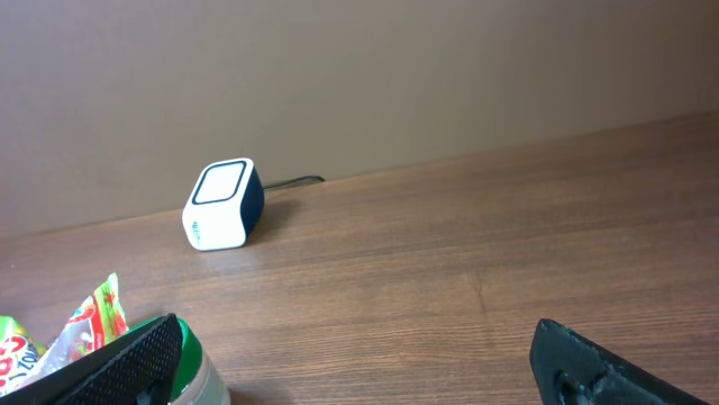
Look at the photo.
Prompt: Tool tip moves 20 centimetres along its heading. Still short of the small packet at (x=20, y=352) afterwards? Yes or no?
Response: No.

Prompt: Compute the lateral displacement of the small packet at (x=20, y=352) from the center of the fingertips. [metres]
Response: left 0.304

